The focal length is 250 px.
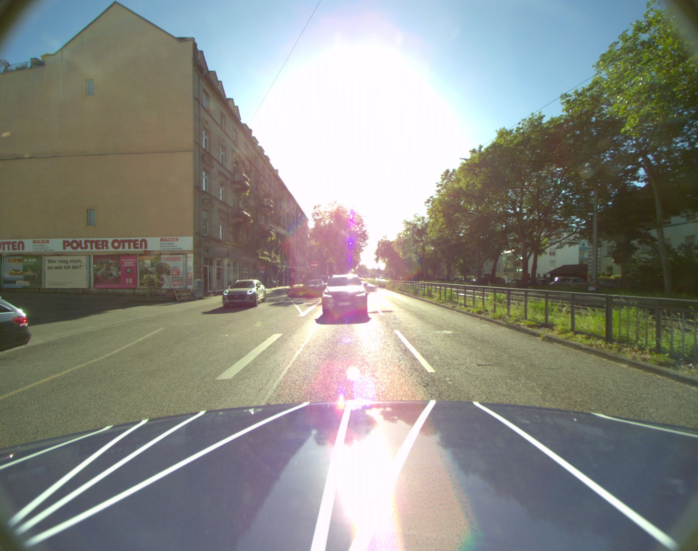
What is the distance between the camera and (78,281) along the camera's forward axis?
19.0m

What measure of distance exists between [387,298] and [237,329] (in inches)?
442

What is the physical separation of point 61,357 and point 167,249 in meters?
14.8

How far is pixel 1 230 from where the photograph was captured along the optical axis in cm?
1980

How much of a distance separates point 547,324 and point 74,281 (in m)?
29.3

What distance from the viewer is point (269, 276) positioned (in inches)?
1537

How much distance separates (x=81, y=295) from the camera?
18710 mm

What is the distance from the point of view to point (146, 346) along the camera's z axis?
6453mm

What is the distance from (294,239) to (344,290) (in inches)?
1684

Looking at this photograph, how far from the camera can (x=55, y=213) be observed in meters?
19.3

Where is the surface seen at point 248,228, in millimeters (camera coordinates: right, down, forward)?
(-11577, -5615, 27725)

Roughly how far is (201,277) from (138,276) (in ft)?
14.6

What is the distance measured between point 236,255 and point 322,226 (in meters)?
34.5

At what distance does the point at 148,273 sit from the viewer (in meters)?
18.4

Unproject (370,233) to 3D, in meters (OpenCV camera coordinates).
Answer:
(5.00, -11.20, 61.25)

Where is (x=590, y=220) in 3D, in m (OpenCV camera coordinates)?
(25.61, -6.10, 26.08)

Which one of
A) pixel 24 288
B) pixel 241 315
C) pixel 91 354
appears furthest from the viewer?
pixel 24 288

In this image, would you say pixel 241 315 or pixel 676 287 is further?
pixel 676 287

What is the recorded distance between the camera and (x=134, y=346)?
6.58m

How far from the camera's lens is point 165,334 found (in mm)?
7924

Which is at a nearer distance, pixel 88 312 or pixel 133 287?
pixel 88 312

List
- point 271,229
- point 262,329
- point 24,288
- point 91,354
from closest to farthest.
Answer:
point 91,354 → point 262,329 → point 24,288 → point 271,229
